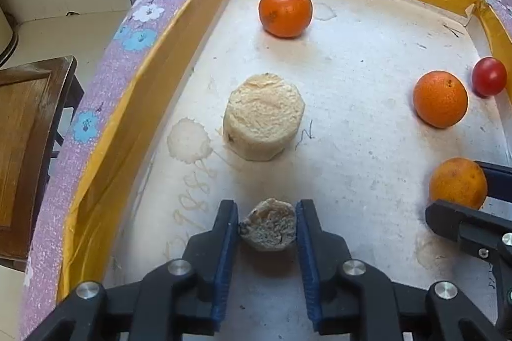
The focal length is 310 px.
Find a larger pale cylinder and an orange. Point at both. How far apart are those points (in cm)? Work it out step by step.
Larger pale cylinder: at (264, 116), depth ≈ 12.7 cm
Orange: at (285, 10), depth ≈ 17.7 cm
Gap across the image ≈ 6.8 cm
Depth gap = 17.7 − 12.7 = 5.0 cm
Total distance = √(gap across the image² + depth gap²) = √(6.8² + 5.0²) = 8.4 cm
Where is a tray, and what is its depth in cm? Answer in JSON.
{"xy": [190, 36], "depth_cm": 15.6}
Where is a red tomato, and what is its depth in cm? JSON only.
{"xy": [488, 76], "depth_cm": 17.7}
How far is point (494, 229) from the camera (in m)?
0.093
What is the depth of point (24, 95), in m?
0.494
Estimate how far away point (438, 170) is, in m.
0.138
